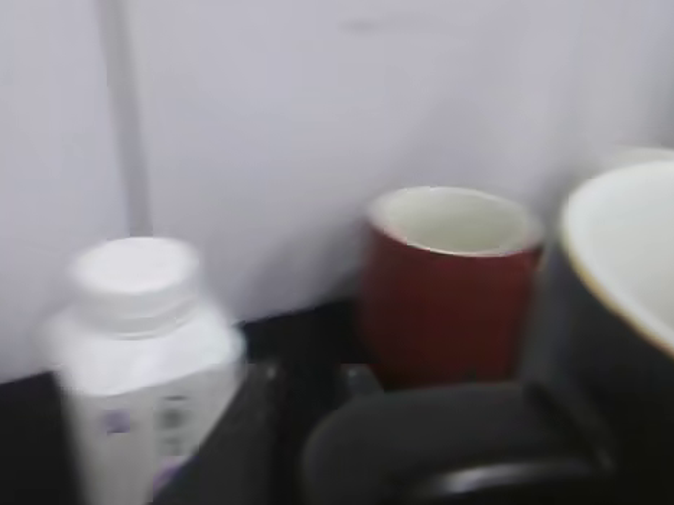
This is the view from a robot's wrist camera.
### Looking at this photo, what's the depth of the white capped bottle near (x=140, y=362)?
9.0 in.

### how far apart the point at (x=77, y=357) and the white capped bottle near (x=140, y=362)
0.8 in.

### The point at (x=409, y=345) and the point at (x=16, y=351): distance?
7.7 in.

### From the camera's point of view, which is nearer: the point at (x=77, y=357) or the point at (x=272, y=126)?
The point at (x=77, y=357).

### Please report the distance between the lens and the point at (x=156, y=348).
9.2 in.

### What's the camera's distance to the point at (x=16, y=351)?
13.8 in.

